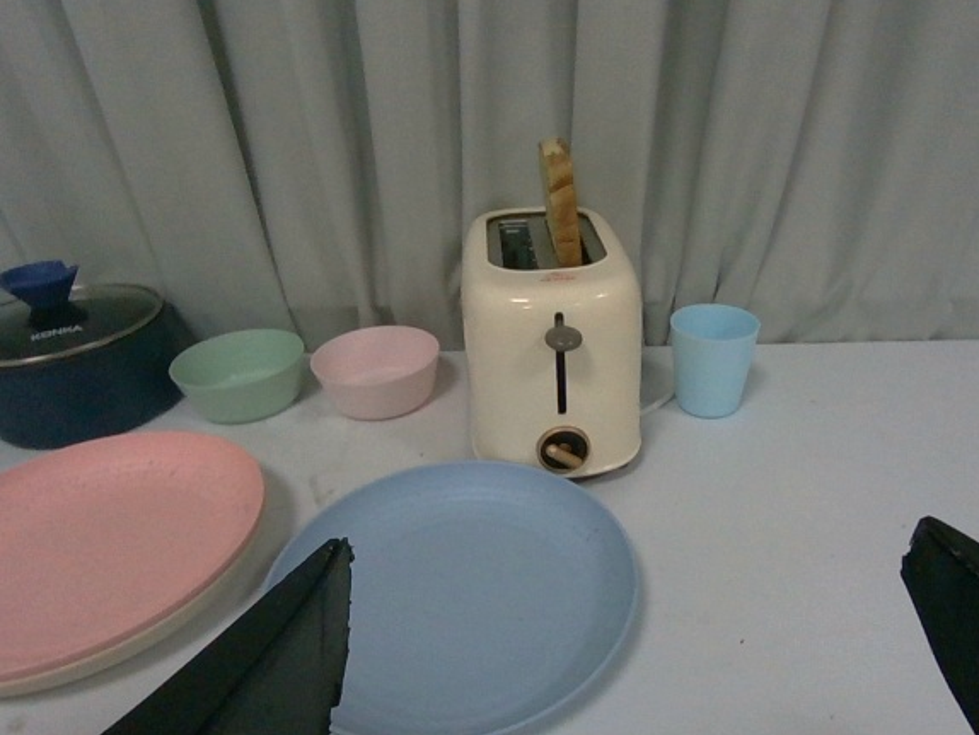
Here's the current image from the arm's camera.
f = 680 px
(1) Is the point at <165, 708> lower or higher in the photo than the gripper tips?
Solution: lower
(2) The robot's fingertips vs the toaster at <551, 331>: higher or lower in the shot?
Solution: lower
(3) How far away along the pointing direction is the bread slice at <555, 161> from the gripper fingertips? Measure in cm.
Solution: 43.9 centimeters
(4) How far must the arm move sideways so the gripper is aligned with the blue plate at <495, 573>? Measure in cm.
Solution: left: 4.2 centimeters
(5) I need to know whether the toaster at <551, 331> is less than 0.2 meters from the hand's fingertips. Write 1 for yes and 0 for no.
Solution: 0
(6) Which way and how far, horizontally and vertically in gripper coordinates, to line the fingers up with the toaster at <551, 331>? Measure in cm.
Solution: left: 0.6 centimeters, then down: 12.1 centimeters
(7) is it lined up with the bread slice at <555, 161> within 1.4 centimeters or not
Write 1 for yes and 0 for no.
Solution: 0
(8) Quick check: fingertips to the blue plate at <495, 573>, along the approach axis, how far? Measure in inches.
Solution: 9.8 inches
